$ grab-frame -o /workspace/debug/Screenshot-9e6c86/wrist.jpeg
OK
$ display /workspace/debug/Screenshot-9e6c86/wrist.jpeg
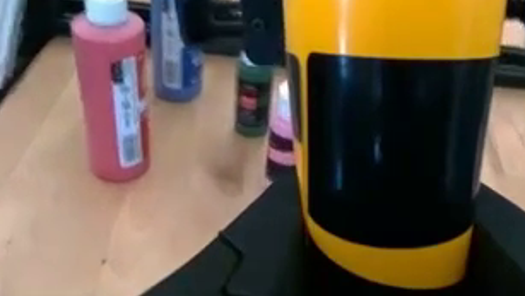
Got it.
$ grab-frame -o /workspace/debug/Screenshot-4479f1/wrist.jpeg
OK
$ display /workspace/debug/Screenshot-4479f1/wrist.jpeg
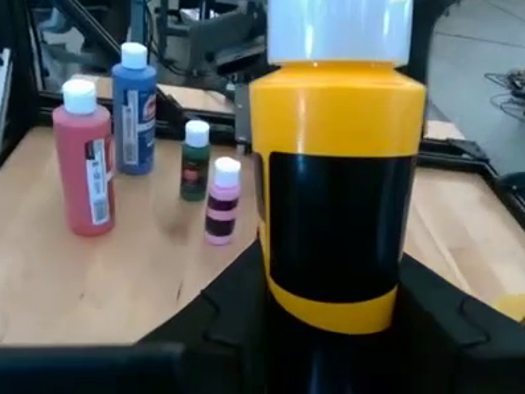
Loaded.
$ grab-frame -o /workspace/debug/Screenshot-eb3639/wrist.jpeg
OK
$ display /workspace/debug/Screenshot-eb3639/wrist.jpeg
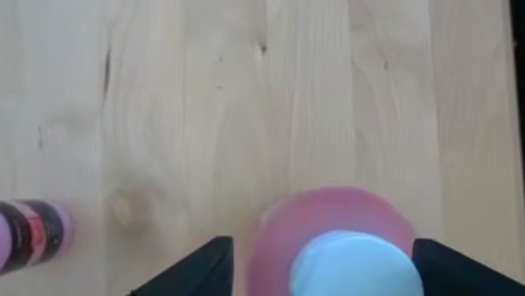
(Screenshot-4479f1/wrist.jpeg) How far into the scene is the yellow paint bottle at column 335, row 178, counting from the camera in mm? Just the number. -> 71
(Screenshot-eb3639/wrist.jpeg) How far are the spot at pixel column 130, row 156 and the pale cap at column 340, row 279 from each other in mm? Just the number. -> 189
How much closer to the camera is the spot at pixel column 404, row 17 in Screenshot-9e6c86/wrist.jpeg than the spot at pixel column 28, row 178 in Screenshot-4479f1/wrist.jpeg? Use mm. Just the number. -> 464
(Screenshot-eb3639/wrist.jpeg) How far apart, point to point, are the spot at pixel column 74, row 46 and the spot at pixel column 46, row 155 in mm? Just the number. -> 62
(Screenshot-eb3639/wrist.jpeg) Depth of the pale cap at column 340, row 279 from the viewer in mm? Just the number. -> 95
